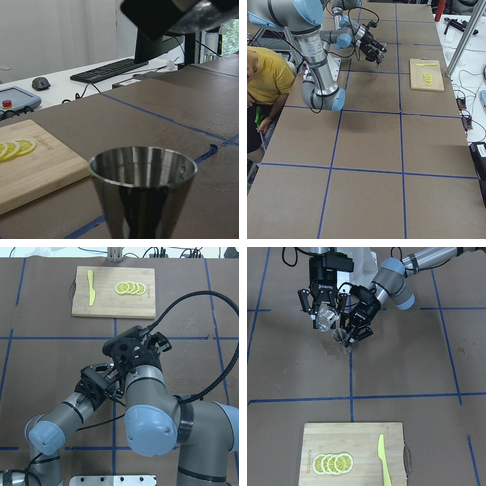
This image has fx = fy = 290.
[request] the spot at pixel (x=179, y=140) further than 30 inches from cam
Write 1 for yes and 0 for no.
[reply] 0
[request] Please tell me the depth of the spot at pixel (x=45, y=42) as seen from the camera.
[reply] 106.1 inches
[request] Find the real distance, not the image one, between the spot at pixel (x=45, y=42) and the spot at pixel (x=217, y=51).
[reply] 73.4 inches
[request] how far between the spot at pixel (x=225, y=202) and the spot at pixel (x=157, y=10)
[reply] 12.6 inches
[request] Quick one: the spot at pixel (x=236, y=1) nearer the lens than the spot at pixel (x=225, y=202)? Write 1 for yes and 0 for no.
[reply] 1
